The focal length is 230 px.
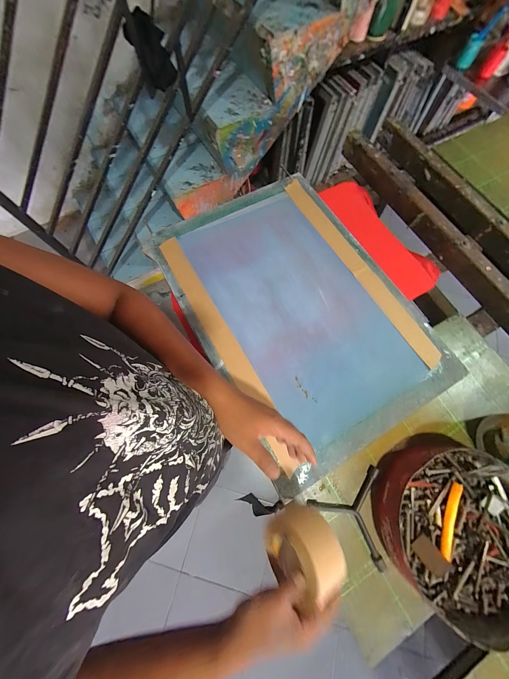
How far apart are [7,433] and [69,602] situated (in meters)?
0.135

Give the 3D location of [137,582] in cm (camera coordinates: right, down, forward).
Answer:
(-55.6, 115.9, 107.3)

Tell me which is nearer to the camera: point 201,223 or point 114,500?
point 114,500

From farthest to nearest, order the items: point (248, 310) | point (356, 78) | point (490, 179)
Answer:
point (356, 78), point (490, 179), point (248, 310)

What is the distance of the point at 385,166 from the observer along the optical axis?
2.097 ft

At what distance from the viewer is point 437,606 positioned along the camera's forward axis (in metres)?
0.366

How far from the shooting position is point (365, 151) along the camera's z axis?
0.669 metres

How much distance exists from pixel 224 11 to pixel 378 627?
1.900m

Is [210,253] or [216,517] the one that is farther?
[216,517]

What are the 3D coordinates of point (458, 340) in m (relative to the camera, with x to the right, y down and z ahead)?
(0.490, 0.003, 0.542)

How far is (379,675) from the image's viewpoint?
1083 millimetres

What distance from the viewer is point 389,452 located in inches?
18.22

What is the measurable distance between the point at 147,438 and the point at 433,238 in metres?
0.784

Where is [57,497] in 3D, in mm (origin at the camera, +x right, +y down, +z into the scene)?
(-138, 111, 158)

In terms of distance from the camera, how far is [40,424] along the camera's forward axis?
0.514 ft

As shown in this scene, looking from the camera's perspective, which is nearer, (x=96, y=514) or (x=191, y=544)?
(x=96, y=514)

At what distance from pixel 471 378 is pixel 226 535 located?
1.311 metres

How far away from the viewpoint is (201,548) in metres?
1.151

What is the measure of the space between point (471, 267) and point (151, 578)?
176.8cm

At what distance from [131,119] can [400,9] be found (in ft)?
4.690

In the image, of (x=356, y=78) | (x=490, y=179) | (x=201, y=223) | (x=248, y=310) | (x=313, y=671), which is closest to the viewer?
(x=248, y=310)

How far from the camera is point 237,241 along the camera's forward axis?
58.1 cm

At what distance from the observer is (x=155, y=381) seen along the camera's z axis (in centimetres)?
30.5
